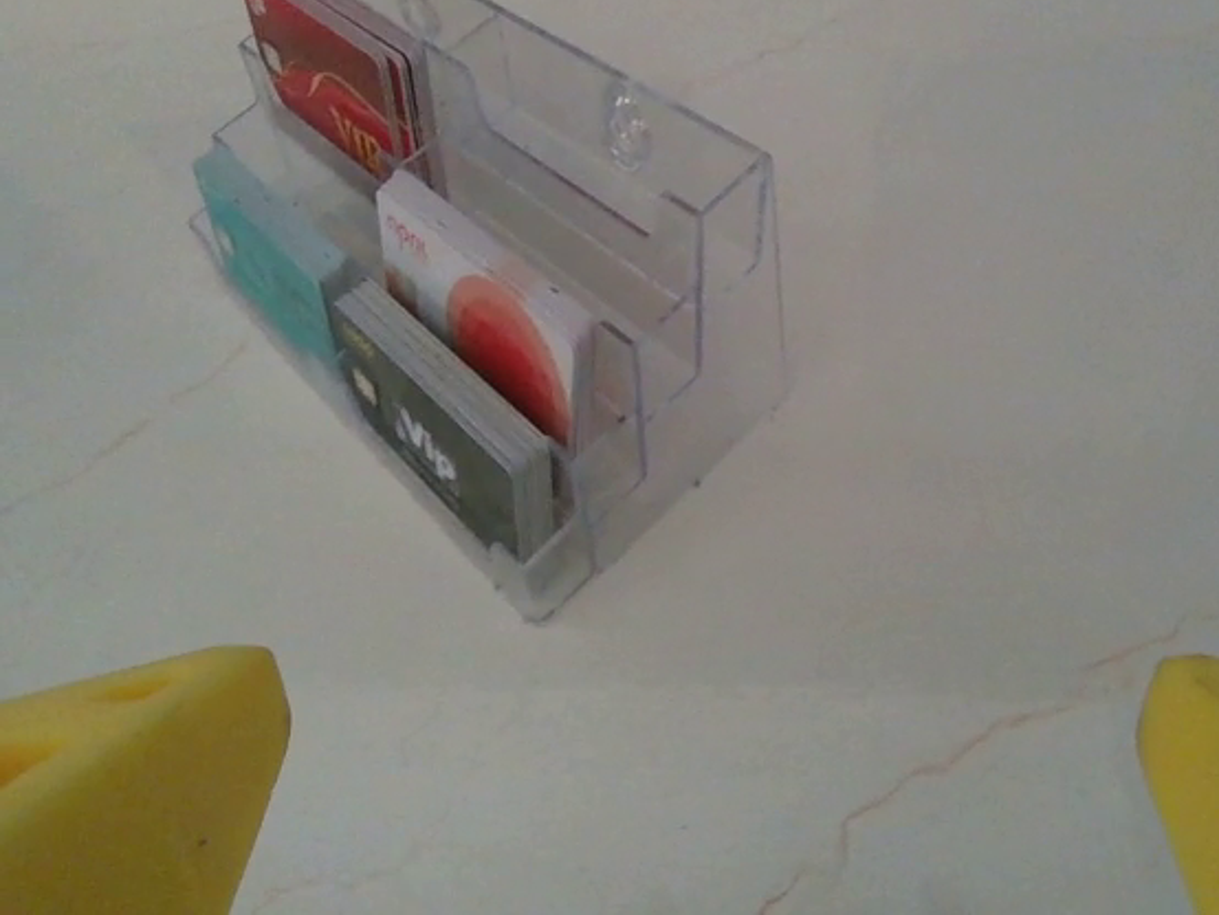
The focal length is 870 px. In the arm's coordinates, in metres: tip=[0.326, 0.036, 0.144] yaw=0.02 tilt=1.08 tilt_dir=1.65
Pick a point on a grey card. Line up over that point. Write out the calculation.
Grey card: pixel (443, 436)
Spot straight below the gripper: (769, 849)
Offset right in the image ~ -0.079 m
Offset up in the image ~ 0.091 m
Image right, in the arm's axes = (cos(yaw), sin(yaw)) = (cos(0.02), sin(0.02)) = (1.000, 0.020)
Image up, in the arm's axes = (-sin(yaw), cos(yaw)) = (-0.020, 1.000)
Move = offset right * image right + offset up * image up = -0.079 * (1.000, 0.020) + 0.091 * (-0.020, 1.000) = (-0.081, 0.089) m
New position = tip + move = (0.326, 0.036) + (-0.081, 0.089) = (0.245, 0.125) m
Distance to move = sqrt((-0.081)**2 + 0.089**2) = 0.120 m
Lined up to begin with (within 0.02 m)? 0.120 >= 0.02, so no
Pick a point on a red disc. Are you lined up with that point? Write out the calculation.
Red disc: pixel (487, 311)
Spot straight below the gripper: (769, 849)
Offset right in the image ~ -0.064 m
Offset up in the image ~ 0.114 m
Image right, in the arm's axes = (cos(yaw), sin(yaw)) = (cos(0.02), sin(0.02)) = (1.000, 0.020)
Image up, in the arm's axes = (-sin(yaw), cos(yaw)) = (-0.020, 1.000)
Move = offset right * image right + offset up * image up = -0.064 * (1.000, 0.020) + 0.114 * (-0.020, 1.000) = (-0.066, 0.113) m
New position = tip + move = (0.326, 0.036) + (-0.066, 0.113) = (0.260, 0.149) m
Distance to move = sqrt((-0.066)**2 + 0.113**2) = 0.131 m
Lined up (within 0.02 m)? 0.131 >= 0.02, so no
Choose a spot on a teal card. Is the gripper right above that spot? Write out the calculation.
Teal card: pixel (267, 265)
Spot straight below the gripper: (769, 849)
Offset right in the image ~ -0.151 m
Offset up in the image ~ 0.160 m
Image right, in the arm's axes = (cos(yaw), sin(yaw)) = (cos(0.02), sin(0.02)) = (1.000, 0.020)
Image up, in the arm's axes = (-sin(yaw), cos(yaw)) = (-0.020, 1.000)
Move = offset right * image right + offset up * image up = -0.151 * (1.000, 0.020) + 0.160 * (-0.020, 1.000) = (-0.154, 0.157) m
New position = tip + move = (0.326, 0.036) + (-0.154, 0.157) = (0.172, 0.193) m
Distance to move = sqrt((-0.154)**2 + 0.157**2) = 0.220 m
Lined up (within 0.02 m)? 0.220 >= 0.02, so no
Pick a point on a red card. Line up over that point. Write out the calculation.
Red card: pixel (333, 58)
Spot straight below the gripper: (769, 849)
Offset right in the image ~ -0.114 m
Offset up in the image ~ 0.192 m
Image right, in the arm's axes = (cos(yaw), sin(yaw)) = (cos(0.02), sin(0.02)) = (1.000, 0.020)
Image up, in the arm's axes = (-sin(yaw), cos(yaw)) = (-0.020, 1.000)
Move = offset right * image right + offset up * image up = -0.114 * (1.000, 0.020) + 0.192 * (-0.020, 1.000) = (-0.118, 0.190) m
New position = tip + move = (0.326, 0.036) + (-0.118, 0.190) = (0.208, 0.226) m
Distance to move = sqrt((-0.118)**2 + 0.190**2) = 0.224 m
Lined up to begin with (within 0.02 m)? 0.224 >= 0.02, so no
